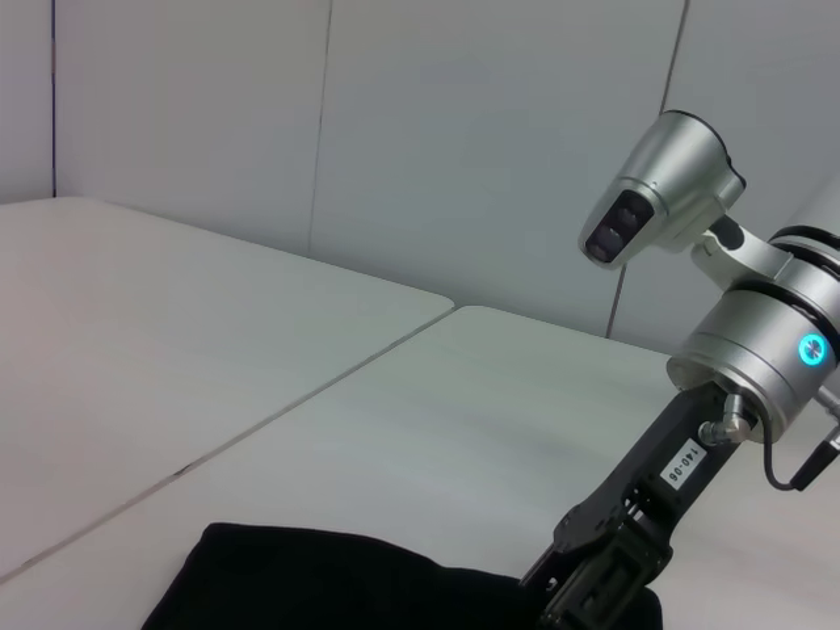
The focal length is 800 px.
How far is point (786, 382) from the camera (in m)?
0.38
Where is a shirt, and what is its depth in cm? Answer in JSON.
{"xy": [302, 586], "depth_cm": 39.6}
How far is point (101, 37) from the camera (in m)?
1.01
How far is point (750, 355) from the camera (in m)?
0.39
